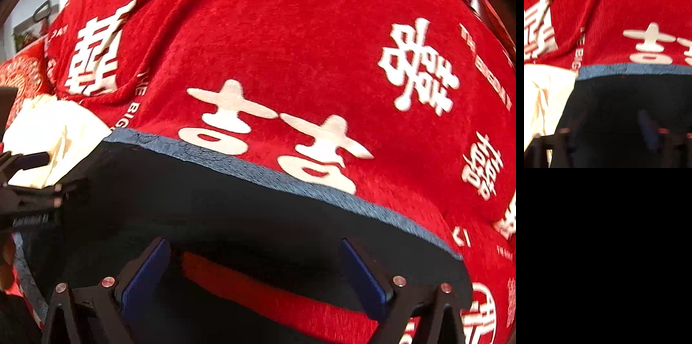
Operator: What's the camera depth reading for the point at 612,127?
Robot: The range from the camera to the point at 612,127 is 15.4 centimetres.
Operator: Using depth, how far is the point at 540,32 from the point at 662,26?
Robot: From the point at 540,32 to the point at 662,26 it is 46.7 centimetres.
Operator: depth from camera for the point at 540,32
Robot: The depth of the point at 540,32 is 30.9 centimetres.
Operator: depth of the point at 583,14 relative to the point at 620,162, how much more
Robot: From the camera, the point at 583,14 is more distant than the point at 620,162 by 14.8 centimetres.
